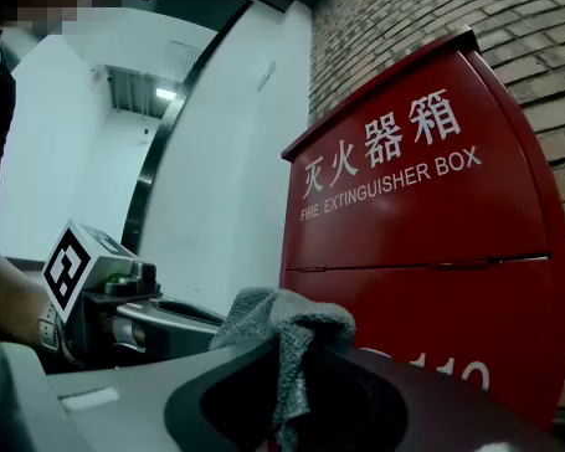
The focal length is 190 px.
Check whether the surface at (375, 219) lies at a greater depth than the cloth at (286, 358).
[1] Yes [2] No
1
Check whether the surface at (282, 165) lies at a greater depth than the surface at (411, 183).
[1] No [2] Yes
2
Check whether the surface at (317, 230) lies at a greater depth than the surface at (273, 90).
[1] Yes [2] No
2
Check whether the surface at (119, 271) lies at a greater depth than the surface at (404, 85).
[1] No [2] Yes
1
